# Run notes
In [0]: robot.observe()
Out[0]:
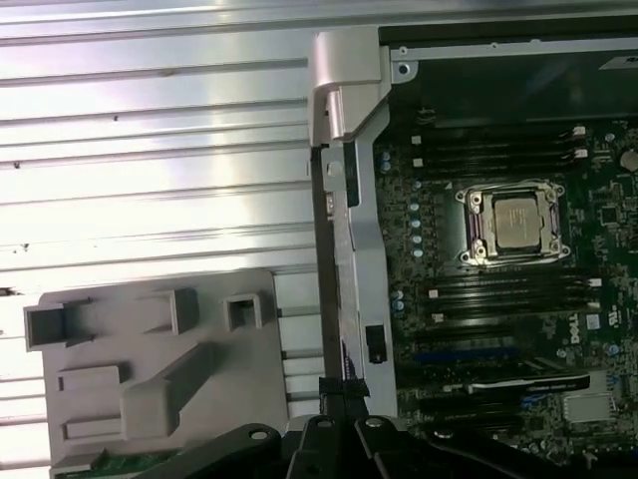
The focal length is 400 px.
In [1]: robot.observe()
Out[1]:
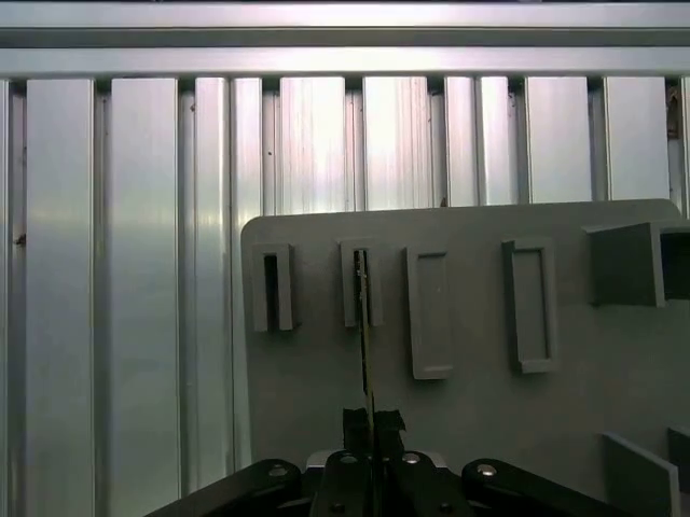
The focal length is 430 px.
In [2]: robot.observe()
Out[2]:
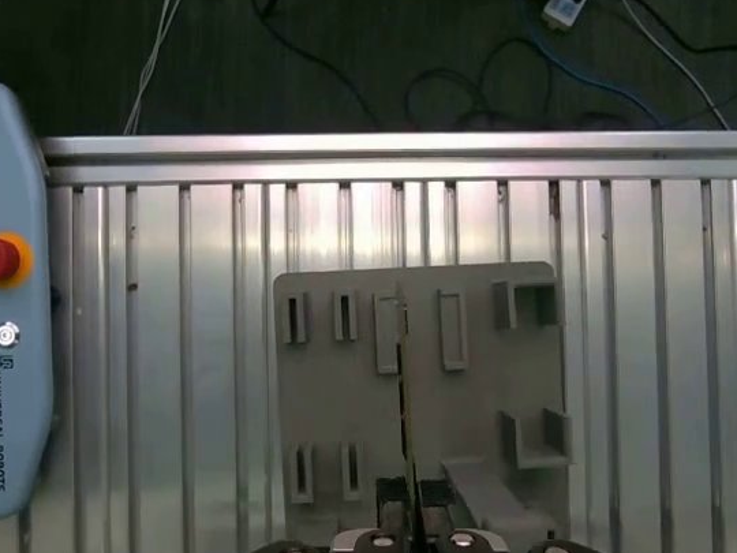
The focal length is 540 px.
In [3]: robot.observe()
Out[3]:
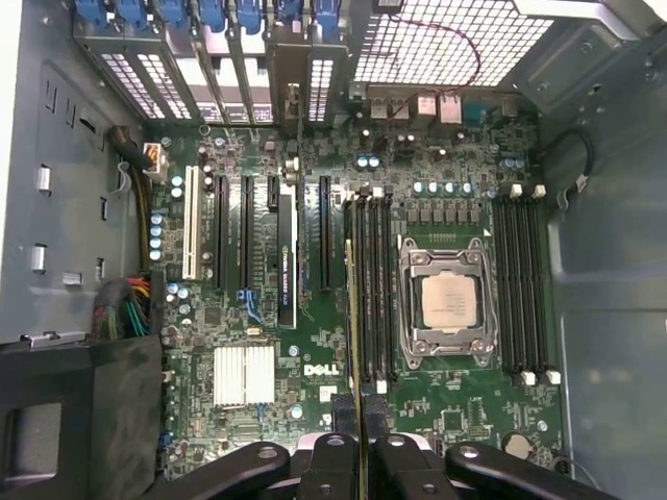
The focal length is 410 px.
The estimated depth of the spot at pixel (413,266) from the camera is thirty-three centimetres.
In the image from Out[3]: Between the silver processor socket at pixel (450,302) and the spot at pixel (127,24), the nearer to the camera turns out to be the spot at pixel (127,24).
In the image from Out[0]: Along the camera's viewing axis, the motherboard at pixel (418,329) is thirty-five centimetres out.
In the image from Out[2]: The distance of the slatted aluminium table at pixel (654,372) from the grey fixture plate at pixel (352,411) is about twenty-three centimetres.
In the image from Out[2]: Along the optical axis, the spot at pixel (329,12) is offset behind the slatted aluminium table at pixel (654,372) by eighty-nine centimetres.
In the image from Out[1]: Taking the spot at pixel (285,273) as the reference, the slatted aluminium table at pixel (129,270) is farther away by three centimetres.
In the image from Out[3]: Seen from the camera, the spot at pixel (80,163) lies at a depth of twenty-three centimetres.
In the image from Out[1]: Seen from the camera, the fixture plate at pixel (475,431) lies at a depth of nineteen centimetres.
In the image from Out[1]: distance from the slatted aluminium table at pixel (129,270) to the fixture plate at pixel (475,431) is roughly eighteen centimetres
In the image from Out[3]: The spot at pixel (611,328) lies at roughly twenty-eight centimetres from the camera.
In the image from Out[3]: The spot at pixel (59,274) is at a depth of twenty-one centimetres.
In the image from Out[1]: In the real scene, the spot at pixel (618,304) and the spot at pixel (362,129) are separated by fourteen centimetres, point to point.
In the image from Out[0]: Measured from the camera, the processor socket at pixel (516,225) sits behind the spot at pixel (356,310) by fourteen centimetres.
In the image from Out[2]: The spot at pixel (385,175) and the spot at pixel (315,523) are twenty-six centimetres apart.
